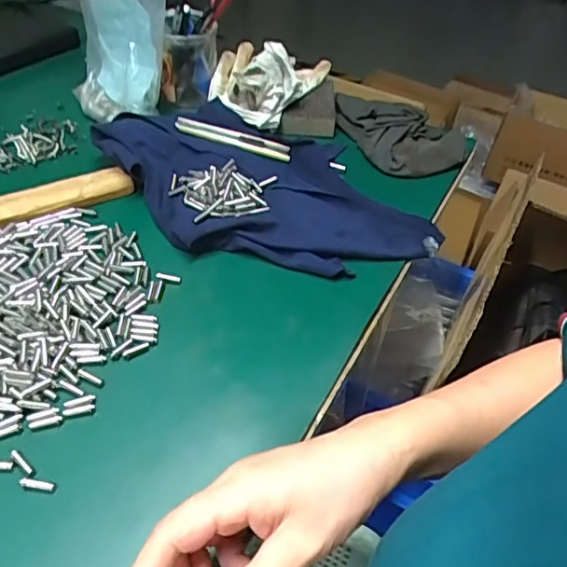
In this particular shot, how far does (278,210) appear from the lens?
1.727ft

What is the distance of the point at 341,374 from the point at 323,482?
0.512 ft

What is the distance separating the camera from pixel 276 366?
16.51 inches

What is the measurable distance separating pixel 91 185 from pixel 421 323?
1.469ft

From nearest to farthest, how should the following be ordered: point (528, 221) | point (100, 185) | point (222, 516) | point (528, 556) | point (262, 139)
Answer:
point (528, 556) → point (222, 516) → point (100, 185) → point (262, 139) → point (528, 221)

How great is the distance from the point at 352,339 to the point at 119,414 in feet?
0.60

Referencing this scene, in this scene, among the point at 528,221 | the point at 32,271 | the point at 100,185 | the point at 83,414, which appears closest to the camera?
the point at 83,414

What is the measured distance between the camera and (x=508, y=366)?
35.9 cm

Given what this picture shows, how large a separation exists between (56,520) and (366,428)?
0.20m

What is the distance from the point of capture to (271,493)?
0.842ft

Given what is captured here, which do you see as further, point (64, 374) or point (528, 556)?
point (64, 374)

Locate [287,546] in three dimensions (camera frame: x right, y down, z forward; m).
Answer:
(0.002, 0.123, 0.252)

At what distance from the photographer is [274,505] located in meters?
0.25

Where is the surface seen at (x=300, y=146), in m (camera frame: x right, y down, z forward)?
(0.019, -0.151, 0.601)

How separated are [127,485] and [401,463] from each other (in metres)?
0.18

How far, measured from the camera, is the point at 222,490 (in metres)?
0.25

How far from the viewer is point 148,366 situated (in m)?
0.41

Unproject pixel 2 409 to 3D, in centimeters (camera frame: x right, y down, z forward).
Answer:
(-19.3, 8.7, 37.3)

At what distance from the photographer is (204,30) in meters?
0.62

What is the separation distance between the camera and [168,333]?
0.43m

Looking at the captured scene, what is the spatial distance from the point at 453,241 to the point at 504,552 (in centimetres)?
111.4

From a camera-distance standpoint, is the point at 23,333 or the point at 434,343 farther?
the point at 434,343
